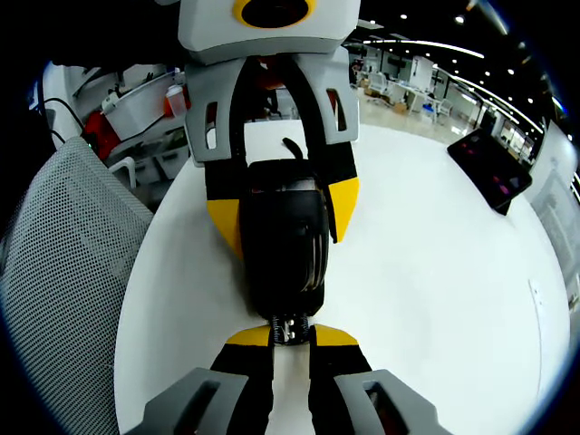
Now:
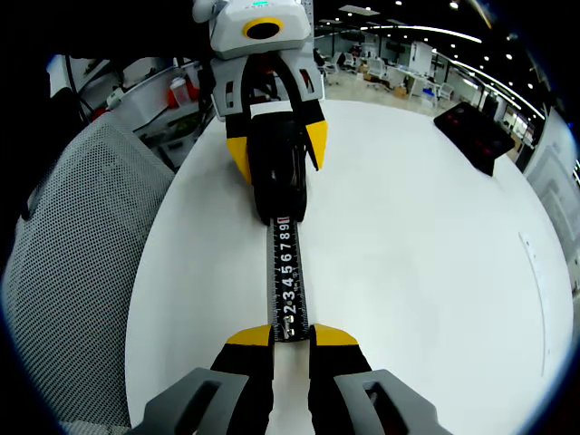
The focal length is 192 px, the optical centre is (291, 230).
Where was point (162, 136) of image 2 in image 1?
[158, 145]
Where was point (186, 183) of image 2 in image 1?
[162, 233]
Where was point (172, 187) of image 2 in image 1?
[147, 235]
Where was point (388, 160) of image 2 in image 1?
[407, 211]
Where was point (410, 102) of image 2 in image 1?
[410, 118]
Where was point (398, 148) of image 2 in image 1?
[416, 191]
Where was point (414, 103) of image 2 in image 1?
[413, 119]
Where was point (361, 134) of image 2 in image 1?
[375, 172]
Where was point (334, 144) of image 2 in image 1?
hidden
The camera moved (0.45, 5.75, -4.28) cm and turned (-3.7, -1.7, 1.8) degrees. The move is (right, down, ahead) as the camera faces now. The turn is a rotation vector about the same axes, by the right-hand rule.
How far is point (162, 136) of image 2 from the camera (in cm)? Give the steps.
Match in image 1: (158, 145)
Lens distortion: too large to triangulate
Depth: about 122.4 cm
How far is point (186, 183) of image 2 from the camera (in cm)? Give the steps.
Match in image 1: (162, 233)
Lens distortion: too large to triangulate
Depth: about 21.7 cm
